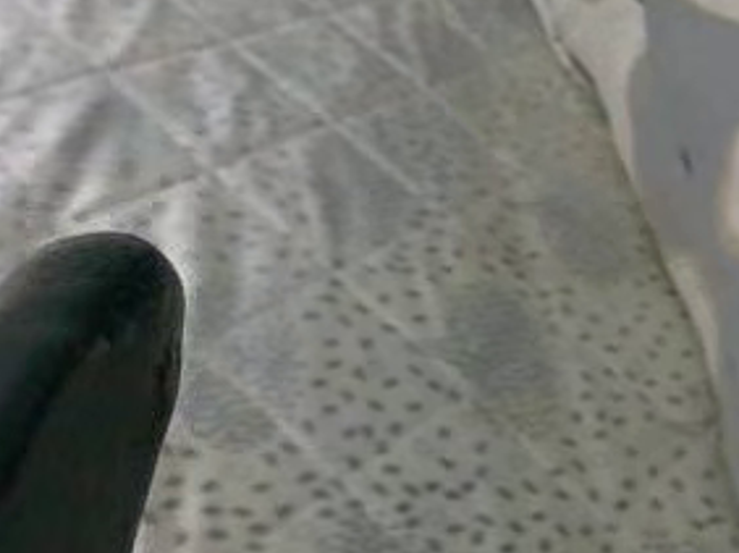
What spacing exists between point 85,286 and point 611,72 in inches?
27.26

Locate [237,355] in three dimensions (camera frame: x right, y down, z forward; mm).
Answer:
(-61, 37, 518)

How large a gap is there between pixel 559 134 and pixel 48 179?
0.35 meters

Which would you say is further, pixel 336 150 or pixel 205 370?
pixel 336 150

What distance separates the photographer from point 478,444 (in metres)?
0.52

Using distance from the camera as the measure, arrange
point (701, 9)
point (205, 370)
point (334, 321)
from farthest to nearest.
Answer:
point (701, 9)
point (334, 321)
point (205, 370)

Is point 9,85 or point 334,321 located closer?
point 334,321

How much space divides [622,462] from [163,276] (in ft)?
1.57

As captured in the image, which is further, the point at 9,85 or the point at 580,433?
the point at 9,85

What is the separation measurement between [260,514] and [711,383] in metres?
0.29

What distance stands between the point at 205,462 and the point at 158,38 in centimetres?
31.7

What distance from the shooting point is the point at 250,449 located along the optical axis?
0.48 meters

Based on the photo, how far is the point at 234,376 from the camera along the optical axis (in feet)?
1.67

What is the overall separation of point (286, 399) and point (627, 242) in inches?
11.00

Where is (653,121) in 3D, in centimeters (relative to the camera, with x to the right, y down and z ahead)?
(18.4, -9.9, 66.9)

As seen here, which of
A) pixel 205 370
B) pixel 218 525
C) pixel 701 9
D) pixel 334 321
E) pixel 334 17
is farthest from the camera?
pixel 334 17

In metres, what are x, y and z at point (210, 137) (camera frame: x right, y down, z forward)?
(-0.090, -0.081, 0.626)

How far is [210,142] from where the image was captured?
623 mm

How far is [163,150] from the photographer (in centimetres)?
60.7

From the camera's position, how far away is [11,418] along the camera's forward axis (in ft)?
0.23

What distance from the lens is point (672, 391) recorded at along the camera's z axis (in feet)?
1.94

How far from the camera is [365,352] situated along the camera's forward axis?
21.31 inches

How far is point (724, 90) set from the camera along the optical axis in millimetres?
622
